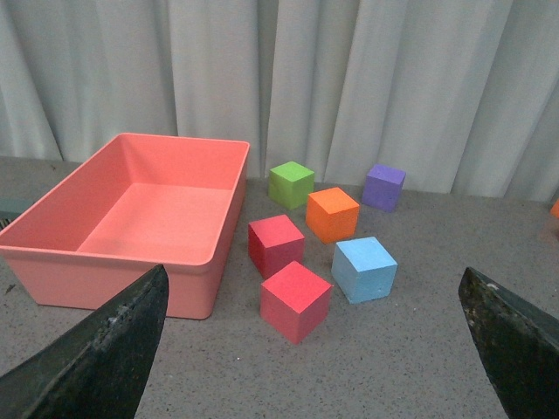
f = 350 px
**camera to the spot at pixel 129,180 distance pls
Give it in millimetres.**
approx. 669 mm

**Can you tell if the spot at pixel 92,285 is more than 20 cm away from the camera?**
yes

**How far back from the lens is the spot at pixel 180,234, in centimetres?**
approx. 56.0 cm

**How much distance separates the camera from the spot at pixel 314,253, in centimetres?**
approx. 54.1 cm

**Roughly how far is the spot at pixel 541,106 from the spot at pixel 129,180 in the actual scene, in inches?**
approx. 30.2 in

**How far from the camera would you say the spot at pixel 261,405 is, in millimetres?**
approx. 342 mm

